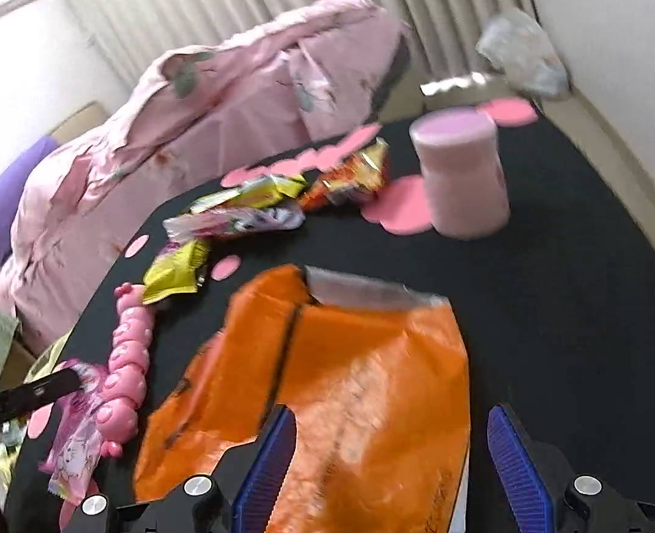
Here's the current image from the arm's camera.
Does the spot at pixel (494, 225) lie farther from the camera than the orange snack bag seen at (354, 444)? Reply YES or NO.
YES
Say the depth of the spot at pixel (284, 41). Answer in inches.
25.9
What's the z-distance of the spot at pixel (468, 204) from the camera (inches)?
8.2
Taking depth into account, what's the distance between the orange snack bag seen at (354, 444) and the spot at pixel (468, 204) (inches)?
5.9
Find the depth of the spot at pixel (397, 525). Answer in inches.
4.1
